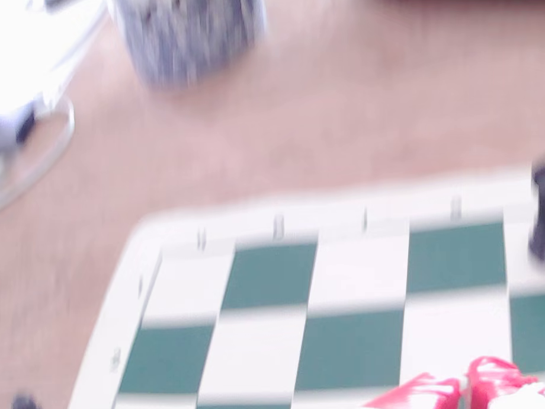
Operator: In terms of distance to the camera, which is greater: the spot at pixel 23,218 or the spot at pixel 218,368?
(A) the spot at pixel 23,218
(B) the spot at pixel 218,368
Robot: (A)
Operator: Say the depth of the spot at pixel 18,351.
(A) 0.308 metres
(B) 0.556 metres
Robot: (A)
Operator: Measure how far the spot at pixel 23,218 and the spot at pixel 286,304 are from each other.
(A) 0.191 metres
(B) 0.060 metres
(C) 0.340 metres
(D) 0.107 metres
Robot: (A)
